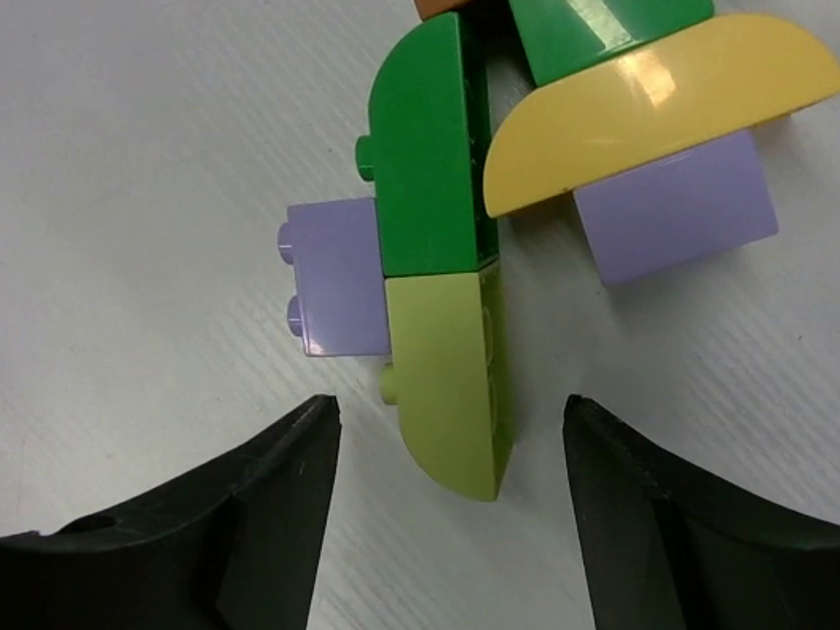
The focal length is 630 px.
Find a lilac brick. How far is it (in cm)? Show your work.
Location: (335, 276)
Endpoints: (324, 203), (340, 354)
Size in the image = sqrt((340 - 324)^2 + (354 - 203)^2) = 152 px
Physical size ≈ 3.0 cm
Distance from the camera = focal length * physical size / size in the image = 630 * 3.0 / 152 = 12.4 cm
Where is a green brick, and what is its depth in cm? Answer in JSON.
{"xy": [426, 150], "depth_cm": 11.7}
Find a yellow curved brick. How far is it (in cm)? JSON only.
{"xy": [662, 109], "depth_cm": 10.7}
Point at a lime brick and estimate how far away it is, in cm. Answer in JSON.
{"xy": [451, 374], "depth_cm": 12.4}
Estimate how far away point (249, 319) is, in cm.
16.7
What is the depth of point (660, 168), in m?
0.110
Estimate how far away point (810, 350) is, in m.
0.139
